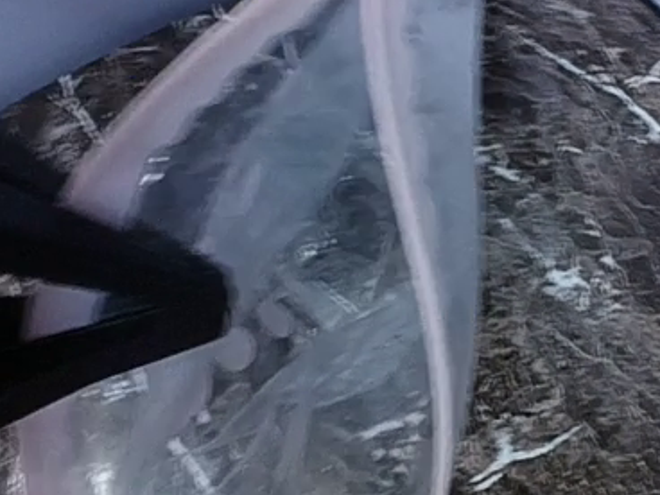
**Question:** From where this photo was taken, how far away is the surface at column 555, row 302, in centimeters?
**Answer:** 36.8 centimeters

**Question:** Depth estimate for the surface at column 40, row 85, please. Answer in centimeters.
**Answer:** 57.7 centimeters

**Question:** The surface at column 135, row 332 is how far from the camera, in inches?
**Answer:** 5.0 inches

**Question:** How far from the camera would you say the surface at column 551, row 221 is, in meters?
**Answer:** 0.396 meters

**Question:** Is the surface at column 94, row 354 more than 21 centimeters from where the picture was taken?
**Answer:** nope

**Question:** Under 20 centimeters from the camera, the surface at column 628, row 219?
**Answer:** nope

